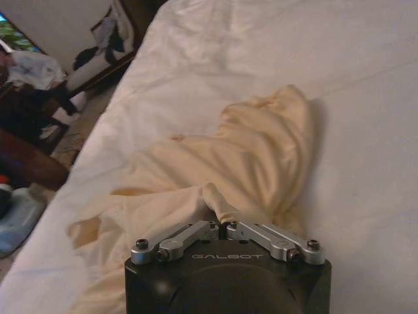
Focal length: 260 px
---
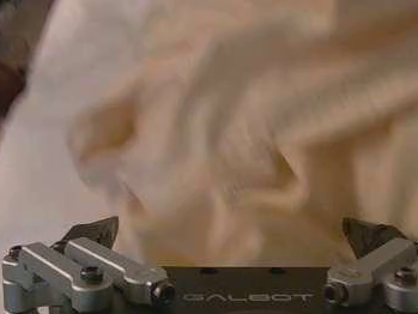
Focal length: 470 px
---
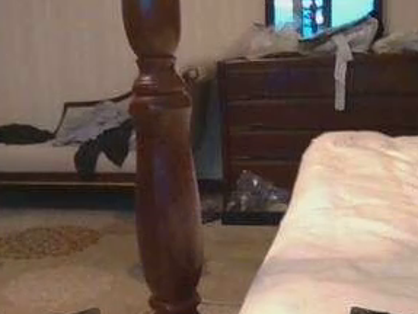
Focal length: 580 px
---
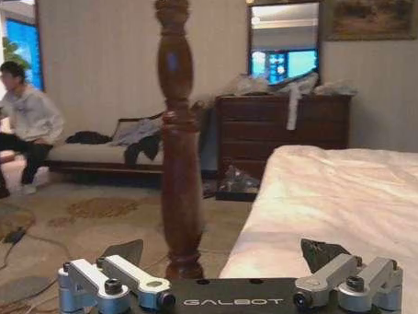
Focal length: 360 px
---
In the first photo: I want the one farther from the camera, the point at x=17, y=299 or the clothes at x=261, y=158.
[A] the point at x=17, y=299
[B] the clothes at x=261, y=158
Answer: [A] the point at x=17, y=299
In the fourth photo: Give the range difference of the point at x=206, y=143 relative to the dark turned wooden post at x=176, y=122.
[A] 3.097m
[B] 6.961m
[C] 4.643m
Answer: [A] 3.097m
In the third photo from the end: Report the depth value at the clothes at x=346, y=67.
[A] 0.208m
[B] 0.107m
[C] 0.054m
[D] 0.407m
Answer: [A] 0.208m
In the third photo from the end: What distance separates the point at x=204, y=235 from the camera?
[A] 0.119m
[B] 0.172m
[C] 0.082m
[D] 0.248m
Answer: [D] 0.248m
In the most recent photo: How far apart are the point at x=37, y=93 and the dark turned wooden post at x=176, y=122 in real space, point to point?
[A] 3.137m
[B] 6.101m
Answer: [A] 3.137m
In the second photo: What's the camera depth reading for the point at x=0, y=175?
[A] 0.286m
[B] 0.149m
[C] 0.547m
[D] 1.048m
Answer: [C] 0.547m
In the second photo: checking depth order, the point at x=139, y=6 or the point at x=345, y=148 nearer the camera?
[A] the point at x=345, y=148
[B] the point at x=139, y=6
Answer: [A] the point at x=345, y=148
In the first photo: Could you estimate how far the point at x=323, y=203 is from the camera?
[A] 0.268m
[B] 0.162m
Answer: [A] 0.268m
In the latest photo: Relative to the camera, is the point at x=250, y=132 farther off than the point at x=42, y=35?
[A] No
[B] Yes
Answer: [A] No
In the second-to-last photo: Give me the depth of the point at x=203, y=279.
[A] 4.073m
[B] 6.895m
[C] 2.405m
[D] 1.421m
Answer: [C] 2.405m
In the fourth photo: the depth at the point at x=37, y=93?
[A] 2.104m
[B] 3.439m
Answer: [B] 3.439m
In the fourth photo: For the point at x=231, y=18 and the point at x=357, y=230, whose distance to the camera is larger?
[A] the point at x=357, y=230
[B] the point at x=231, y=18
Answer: [B] the point at x=231, y=18
